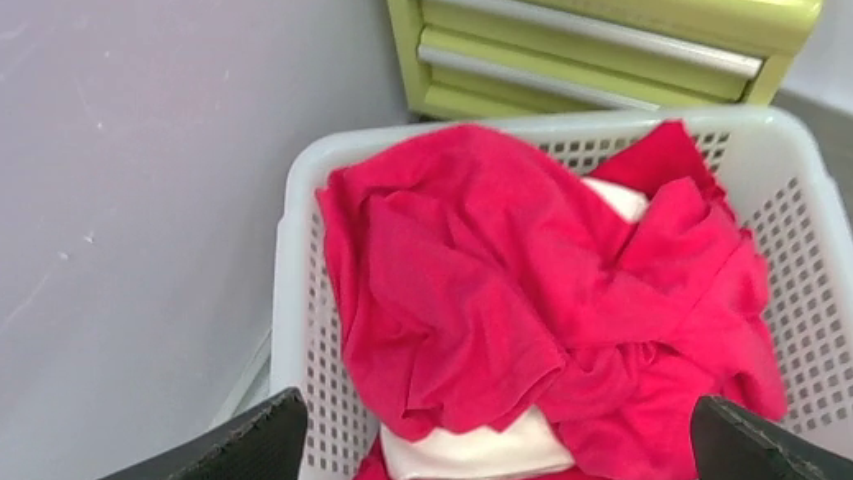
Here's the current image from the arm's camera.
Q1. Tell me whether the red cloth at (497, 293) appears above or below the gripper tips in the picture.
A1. above

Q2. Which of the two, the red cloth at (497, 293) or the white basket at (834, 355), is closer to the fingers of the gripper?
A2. the red cloth

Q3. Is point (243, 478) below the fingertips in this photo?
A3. yes

